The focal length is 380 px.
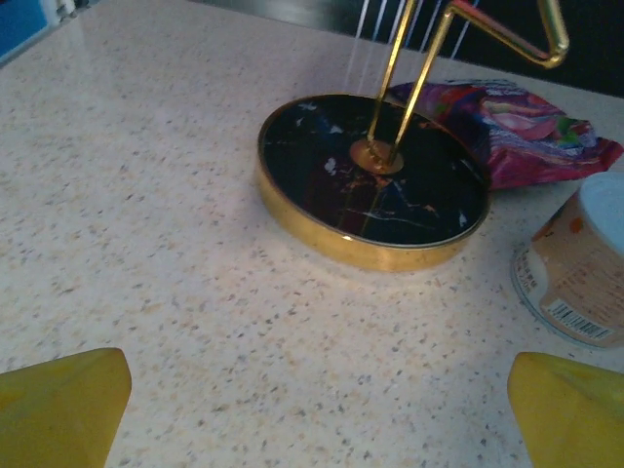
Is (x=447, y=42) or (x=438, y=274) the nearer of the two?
(x=438, y=274)

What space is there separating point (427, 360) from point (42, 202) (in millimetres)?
218

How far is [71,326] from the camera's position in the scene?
0.164 metres

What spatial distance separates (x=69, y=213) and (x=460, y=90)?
0.282 meters

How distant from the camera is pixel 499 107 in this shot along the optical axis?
28.7 centimetres

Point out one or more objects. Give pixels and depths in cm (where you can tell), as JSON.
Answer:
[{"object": "purple snack packet", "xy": [507, 127]}, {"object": "small lidded tub", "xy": [580, 263], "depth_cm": 18.1}]

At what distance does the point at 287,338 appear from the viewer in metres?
0.178

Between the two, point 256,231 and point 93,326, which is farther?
point 256,231

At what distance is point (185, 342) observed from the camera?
0.168 meters

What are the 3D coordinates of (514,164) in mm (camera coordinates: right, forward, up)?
(131, 244, 45)

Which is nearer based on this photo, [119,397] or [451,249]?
[119,397]

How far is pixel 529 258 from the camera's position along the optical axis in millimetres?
214

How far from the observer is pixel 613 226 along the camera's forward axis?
0.577ft

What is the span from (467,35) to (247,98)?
0.271 metres

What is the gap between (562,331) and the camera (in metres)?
0.203

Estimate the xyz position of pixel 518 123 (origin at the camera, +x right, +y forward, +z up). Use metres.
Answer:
(0.154, 0.281, 0.082)

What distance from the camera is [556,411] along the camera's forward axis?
0.076m

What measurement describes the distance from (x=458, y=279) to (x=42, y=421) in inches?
7.97
